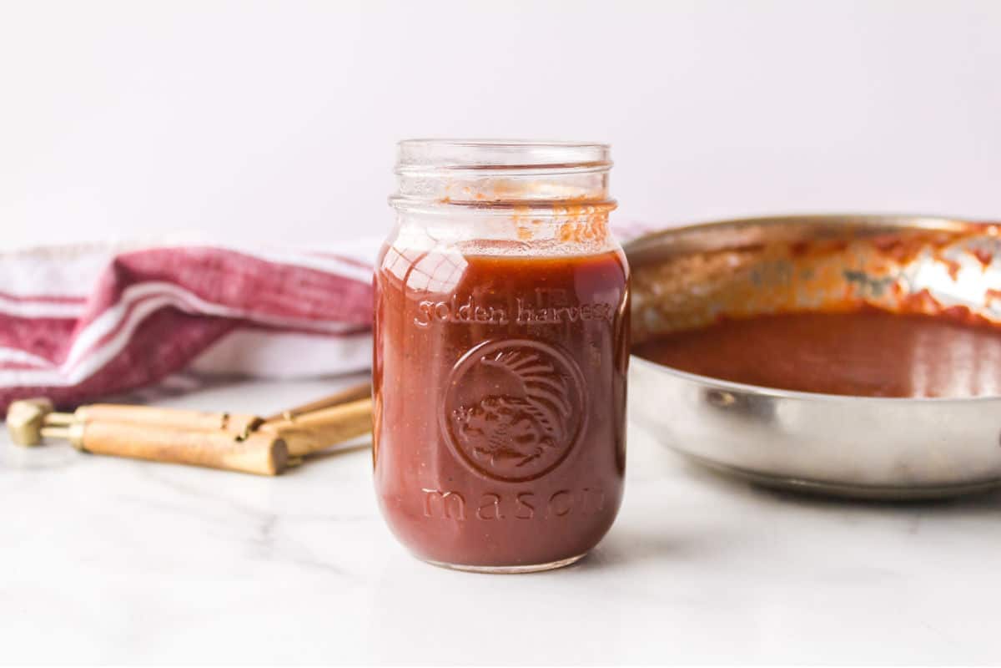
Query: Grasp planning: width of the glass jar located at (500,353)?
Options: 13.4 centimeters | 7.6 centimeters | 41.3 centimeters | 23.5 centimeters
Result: 7.6 centimeters
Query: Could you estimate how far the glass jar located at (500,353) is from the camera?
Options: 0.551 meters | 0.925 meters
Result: 0.551 meters
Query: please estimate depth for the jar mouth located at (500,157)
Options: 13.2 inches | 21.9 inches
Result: 21.9 inches
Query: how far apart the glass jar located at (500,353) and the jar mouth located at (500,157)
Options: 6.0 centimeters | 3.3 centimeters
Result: 6.0 centimeters
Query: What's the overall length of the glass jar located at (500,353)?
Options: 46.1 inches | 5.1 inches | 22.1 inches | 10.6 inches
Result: 5.1 inches
